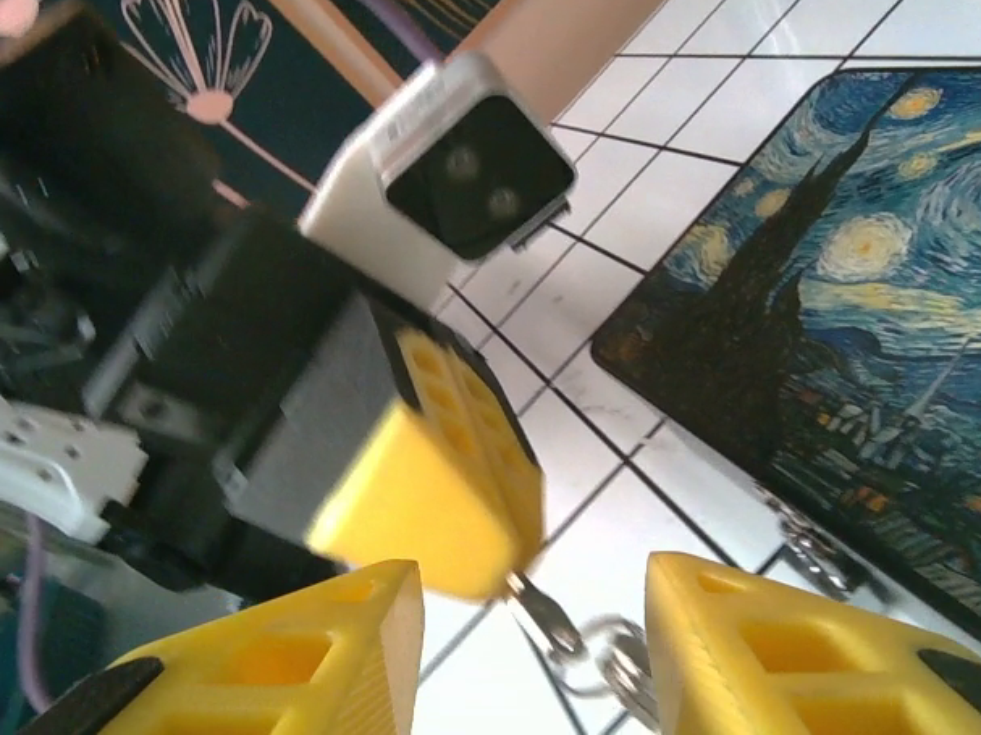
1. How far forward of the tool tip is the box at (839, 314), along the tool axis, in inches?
5.2 inches
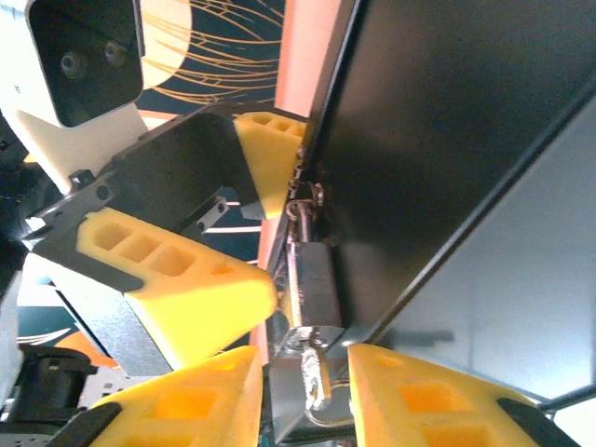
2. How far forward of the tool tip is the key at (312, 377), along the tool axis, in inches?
0.2 inches
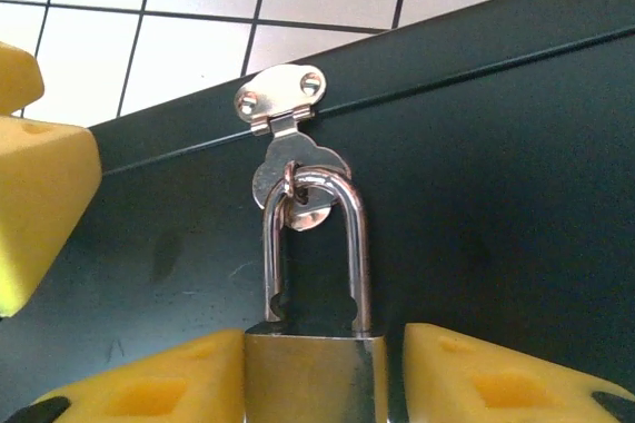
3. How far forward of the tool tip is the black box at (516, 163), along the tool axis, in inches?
0.5 inches
